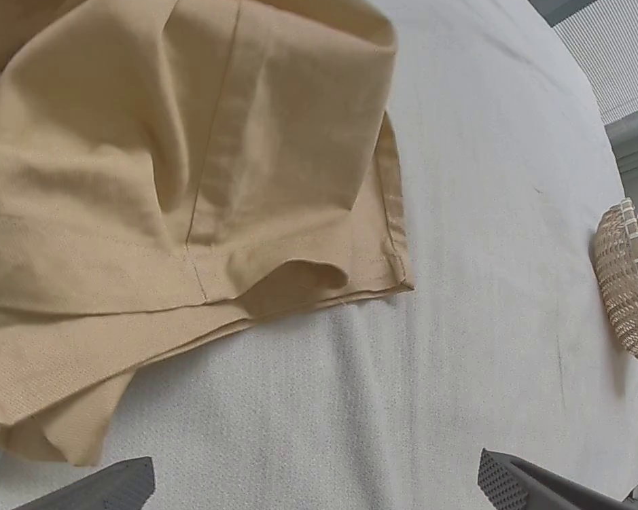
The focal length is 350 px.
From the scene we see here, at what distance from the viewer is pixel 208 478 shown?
0.128 meters

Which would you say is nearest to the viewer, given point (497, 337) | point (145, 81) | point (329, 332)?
point (145, 81)

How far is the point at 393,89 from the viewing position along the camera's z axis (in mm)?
276

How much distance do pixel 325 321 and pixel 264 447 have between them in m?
0.070

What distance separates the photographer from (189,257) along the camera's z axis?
0.445 ft

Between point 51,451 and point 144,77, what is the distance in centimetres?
11.1

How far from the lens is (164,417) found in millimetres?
126

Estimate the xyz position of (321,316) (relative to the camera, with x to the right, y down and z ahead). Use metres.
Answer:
(0.001, 0.032, 0.180)

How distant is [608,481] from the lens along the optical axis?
385 mm

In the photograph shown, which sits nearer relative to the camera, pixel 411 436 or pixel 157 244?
pixel 157 244

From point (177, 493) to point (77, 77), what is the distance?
15.2 centimetres

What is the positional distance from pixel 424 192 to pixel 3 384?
0.265 meters

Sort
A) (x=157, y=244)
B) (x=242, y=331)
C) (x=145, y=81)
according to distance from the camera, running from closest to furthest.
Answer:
1. (x=145, y=81)
2. (x=157, y=244)
3. (x=242, y=331)

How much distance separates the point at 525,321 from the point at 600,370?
0.246 meters

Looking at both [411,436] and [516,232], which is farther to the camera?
[516,232]

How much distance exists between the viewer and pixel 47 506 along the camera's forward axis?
50 mm

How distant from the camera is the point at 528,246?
344 mm

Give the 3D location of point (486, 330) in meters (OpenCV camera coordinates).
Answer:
(0.137, 0.059, 0.266)

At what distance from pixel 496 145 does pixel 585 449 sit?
388mm

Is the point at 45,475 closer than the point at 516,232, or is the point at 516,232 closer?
the point at 45,475

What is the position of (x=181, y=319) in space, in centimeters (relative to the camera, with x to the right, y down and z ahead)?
(-5.0, 2.3, 12.1)

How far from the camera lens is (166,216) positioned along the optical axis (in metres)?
0.127

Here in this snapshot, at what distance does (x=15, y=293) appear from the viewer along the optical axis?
0.072 m
